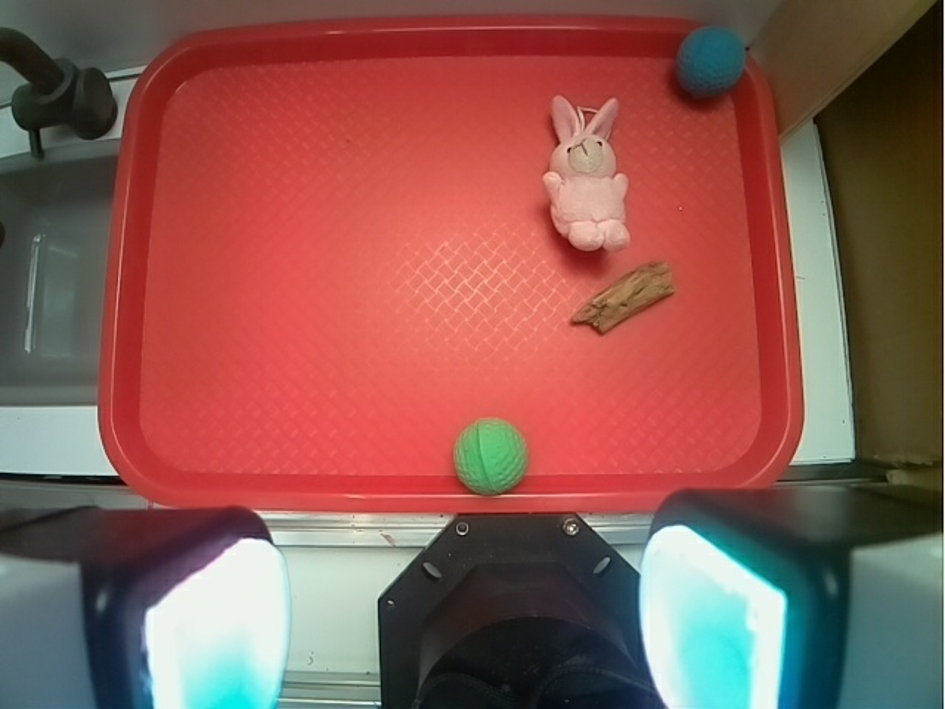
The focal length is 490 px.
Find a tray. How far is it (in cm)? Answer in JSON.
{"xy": [294, 294], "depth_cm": 29.9}
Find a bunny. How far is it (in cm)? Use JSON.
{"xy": [588, 175], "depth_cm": 26.4}
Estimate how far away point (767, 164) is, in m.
0.281
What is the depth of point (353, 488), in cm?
27.8
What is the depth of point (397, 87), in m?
0.310
